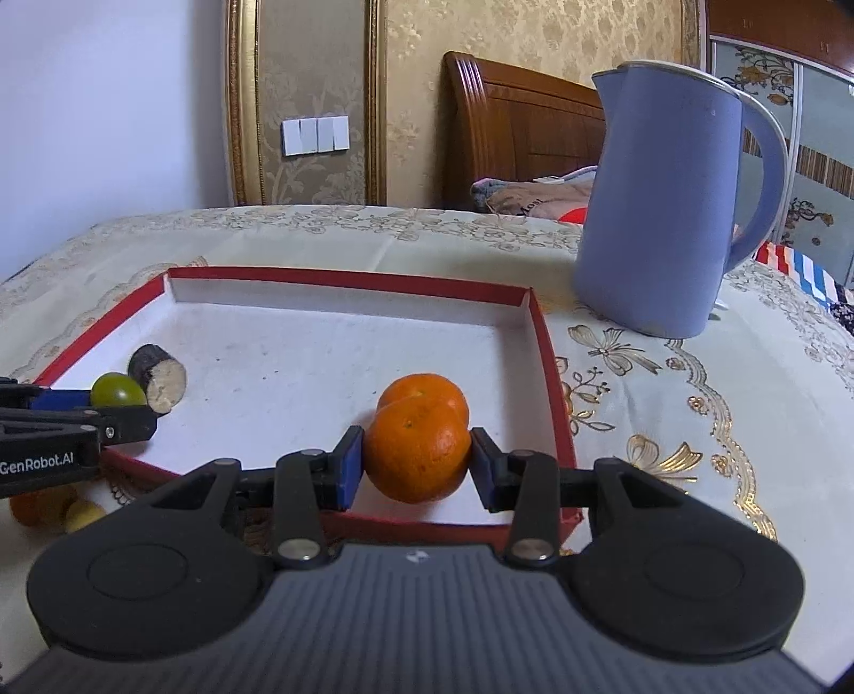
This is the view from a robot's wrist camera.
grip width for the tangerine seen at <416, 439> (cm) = 3
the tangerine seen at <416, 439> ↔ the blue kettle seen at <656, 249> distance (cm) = 27
